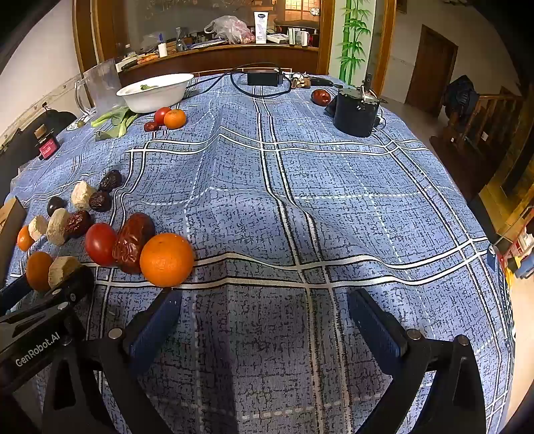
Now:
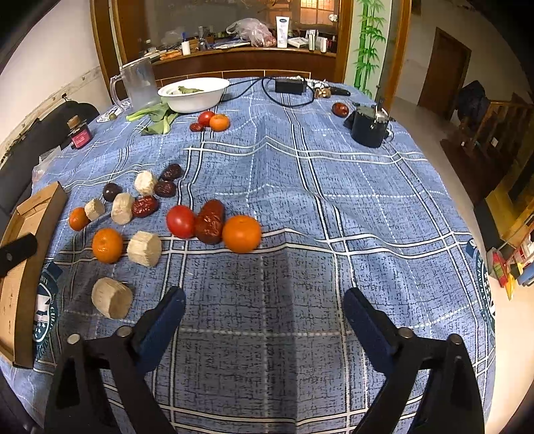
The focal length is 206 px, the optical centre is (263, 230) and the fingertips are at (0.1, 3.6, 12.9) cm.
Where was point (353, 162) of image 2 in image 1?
[336, 153]
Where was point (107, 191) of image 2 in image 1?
[51, 206]
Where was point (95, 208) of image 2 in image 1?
[36, 227]
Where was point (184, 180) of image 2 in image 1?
[121, 189]
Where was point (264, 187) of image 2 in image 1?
[206, 192]
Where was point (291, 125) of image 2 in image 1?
[257, 114]
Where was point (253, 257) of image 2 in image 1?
[185, 295]
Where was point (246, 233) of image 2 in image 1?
[167, 261]
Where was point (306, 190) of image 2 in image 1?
[267, 192]
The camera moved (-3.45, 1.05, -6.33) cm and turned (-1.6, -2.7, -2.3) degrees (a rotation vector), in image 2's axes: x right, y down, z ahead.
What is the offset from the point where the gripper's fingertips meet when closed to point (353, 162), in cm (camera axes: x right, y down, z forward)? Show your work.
In image 1: (336, 153)
Lens distortion: too large to triangulate
Depth by eye ≈ 26.1 cm
Right of the camera ≈ 12.7 cm
Down from the camera ≈ -9.7 cm
Offset = (right, down, depth) − fingertips = (12.7, -9.7, 26.1) − (0.1, 3.6, 12.9) = (12.6, -13.3, 13.2) cm
If I closed now, would that point be between the fingertips? no
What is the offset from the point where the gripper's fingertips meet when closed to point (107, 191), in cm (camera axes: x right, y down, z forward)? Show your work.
In image 1: (51, 206)
Lens distortion: too large to triangulate
Depth by eye ≈ 21.5 cm
Right of the camera ≈ -21.1 cm
Down from the camera ≈ -5.3 cm
Offset = (right, down, depth) − fingertips = (-21.1, -5.3, 21.5) − (0.1, 3.6, 12.9) = (-21.2, -8.9, 8.6) cm
If I closed now, would that point be between the fingertips? no
